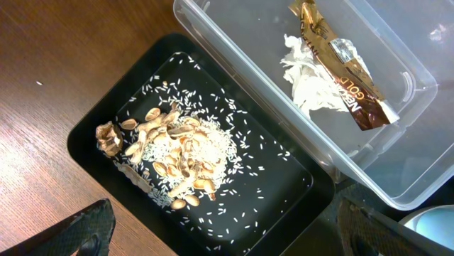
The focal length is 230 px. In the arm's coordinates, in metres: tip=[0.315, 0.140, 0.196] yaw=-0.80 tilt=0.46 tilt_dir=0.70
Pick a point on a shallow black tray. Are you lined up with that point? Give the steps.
Shallow black tray: at (294, 182)
Going straight down, the gripper lands at: (221, 155)
Error right in the image ≈ 0.096 m
Error up in the image ≈ -0.036 m
Image right, in the arm's axes = (cos(yaw), sin(yaw)) = (cos(-0.80), sin(-0.80)) = (0.697, -0.717)
Image up, in the arm's axes = (-sin(yaw), cos(yaw)) = (0.717, 0.697)
Move = error right × image right + error up × image up = 0.096 × (0.697, -0.717) + (-0.036) × (0.717, 0.697) = (0.041, -0.094) m
Goal = tip + move = (0.315, 0.140) + (0.041, -0.094) = (0.356, 0.046) m
Distance to move = √(0.041² + (-0.094)²) = 0.103 m
Lined up (within 0.02 m)? 0.103 ≥ 0.02, so no
